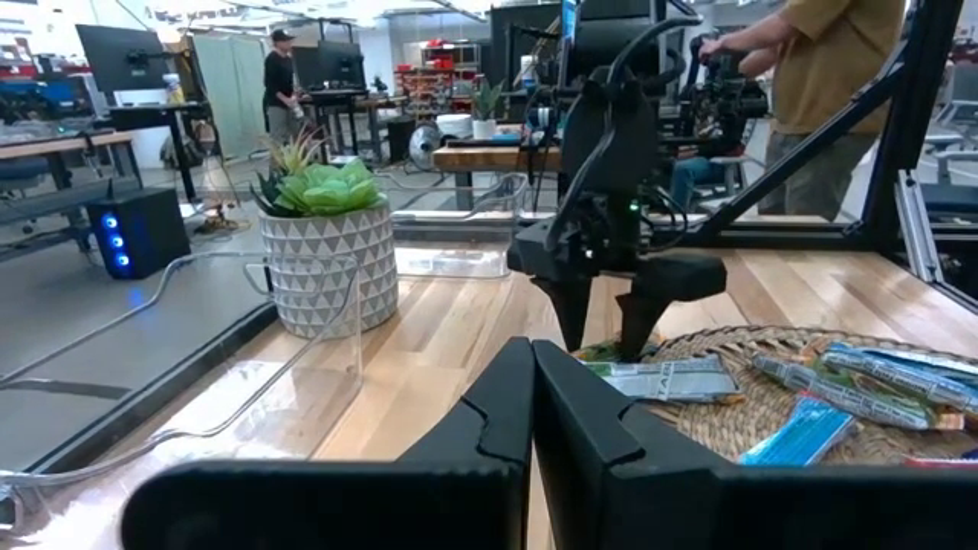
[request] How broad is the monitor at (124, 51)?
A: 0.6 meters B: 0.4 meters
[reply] A
